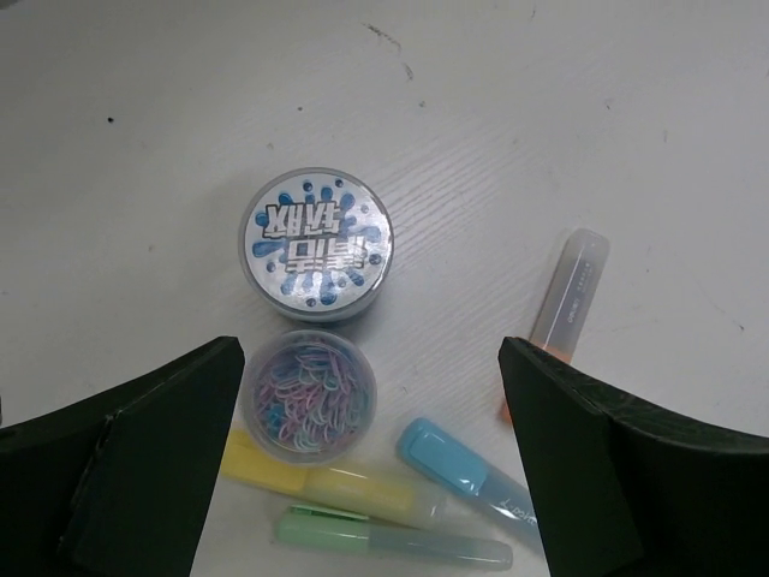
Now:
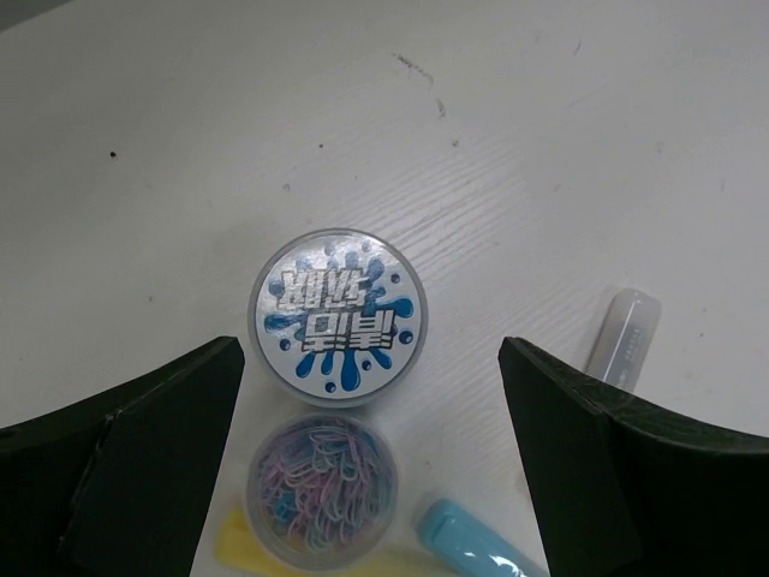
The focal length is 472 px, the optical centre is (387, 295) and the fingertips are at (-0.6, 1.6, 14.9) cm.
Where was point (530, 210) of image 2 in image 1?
[491, 162]
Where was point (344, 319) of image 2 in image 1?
[321, 244]
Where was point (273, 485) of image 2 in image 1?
[265, 400]
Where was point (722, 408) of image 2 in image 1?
[667, 336]
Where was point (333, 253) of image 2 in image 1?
[310, 188]
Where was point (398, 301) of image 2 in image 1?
[368, 228]
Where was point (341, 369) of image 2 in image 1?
[320, 287]
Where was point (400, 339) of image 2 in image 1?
[370, 260]
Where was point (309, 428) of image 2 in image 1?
[296, 350]
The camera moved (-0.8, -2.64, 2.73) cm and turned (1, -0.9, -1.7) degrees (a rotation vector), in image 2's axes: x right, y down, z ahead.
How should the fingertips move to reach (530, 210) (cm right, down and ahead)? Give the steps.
In image 1: (491, 162)
Lens distortion: small
With the camera's turn undone = (491, 162) rotated by (-1, 0.9, 1.7) degrees = (502, 174)
Disparity in y = 174 - 210 = -36 px
Pixels from centre = 174 - 295 = -121 px
Depth = (focal length * move down - pixels from centre * move ahead) / disparity = (472 * (-2.64) - (-121) * 2.73) / (-36) = (-1246.08 - (-330.33)) / (-36) = -915.75 / (-36) = 25.4 cm
Right of the camera = (x - centre x) * depth / focal length = (530 - 387) * 25.4 / 472 = 7.7 cm
Down from the camera = (y - centre y) * depth / focal length = (210 - 295) * 25.4 / 472 = -4.6 cm
Offset = (right, down, depth) - fingertips = (7.7, -4.6, 25.4) - (-0.6, 1.6, 14.9) = (8.3, -6.2, 10.5) cm
Between the fingers? no
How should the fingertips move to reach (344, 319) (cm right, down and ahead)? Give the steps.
In image 1: (321, 244)
Lens distortion: small
With the camera's turn undone = (321, 244) rotated by (-1, 0.9, 1.7) degrees = (330, 251)
Disparity in y = 251 - 319 = -68 px
Pixels from centre = 251 - 295 = -44 px
Depth = (focal length * move down - pixels from centre * move ahead) / disparity = (472 * (-2.64) - (-44) * 2.73) / (-68) = (-1246.08 - (-120.12)) / (-68) = -1125.96 / (-68) = 16.6 cm
Right of the camera = (x - centre x) * depth / focal length = (344 - 387) * 16.6 / 472 = -1.5 cm
Down from the camera = (y - centre y) * depth / focal length = (319 - 295) * 16.6 / 472 = 0.8 cm
Offset = (right, down, depth) - fingertips = (-1.5, 0.8, 16.6) - (-0.6, 1.6, 14.9) = (-0.9, -0.8, 1.7) cm
Between the fingers? no
